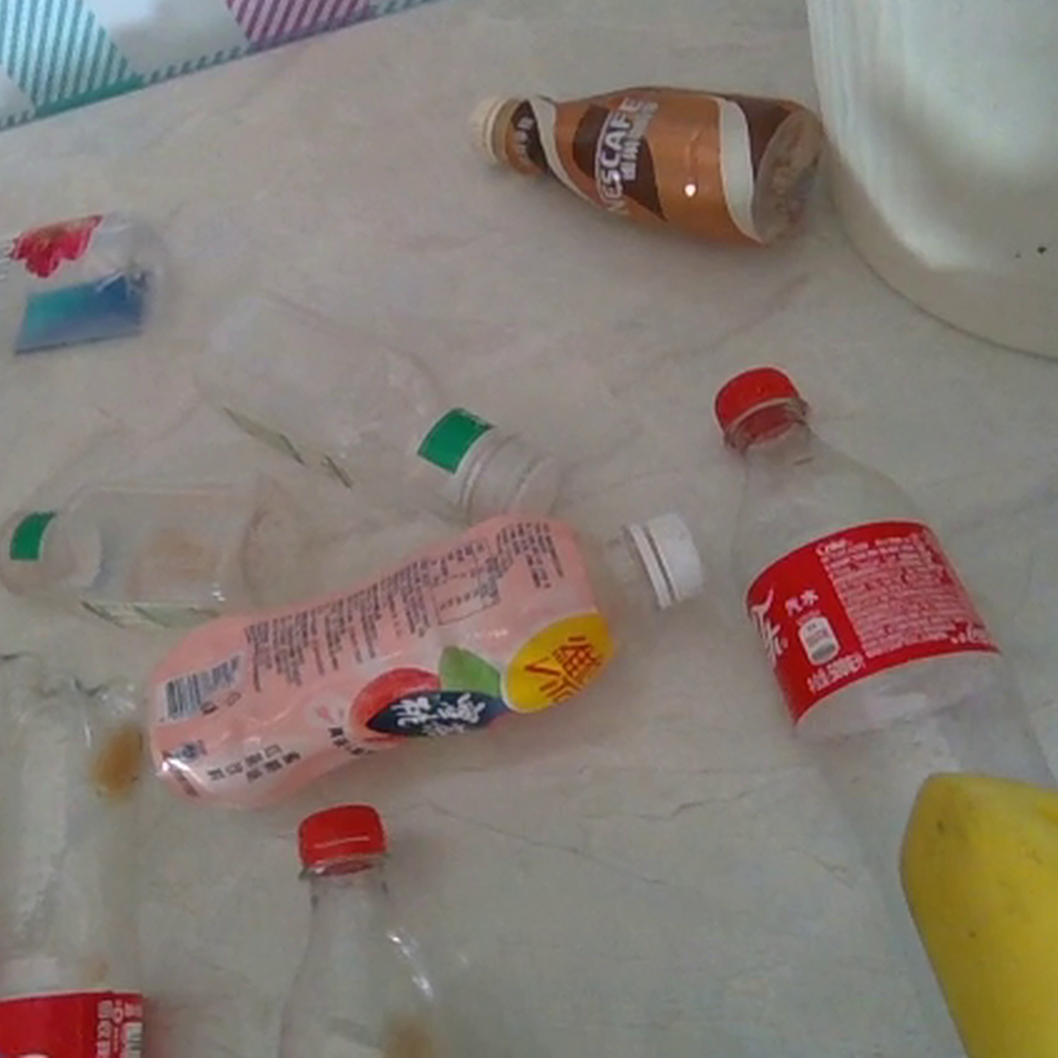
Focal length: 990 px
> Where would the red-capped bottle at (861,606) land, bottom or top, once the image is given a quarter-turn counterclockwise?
top
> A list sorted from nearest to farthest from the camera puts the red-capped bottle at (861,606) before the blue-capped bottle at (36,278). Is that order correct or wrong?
correct
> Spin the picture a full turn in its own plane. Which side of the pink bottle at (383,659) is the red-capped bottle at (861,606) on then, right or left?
right
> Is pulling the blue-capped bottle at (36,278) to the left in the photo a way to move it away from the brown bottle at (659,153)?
yes
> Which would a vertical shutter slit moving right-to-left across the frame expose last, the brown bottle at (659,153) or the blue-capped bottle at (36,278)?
the blue-capped bottle
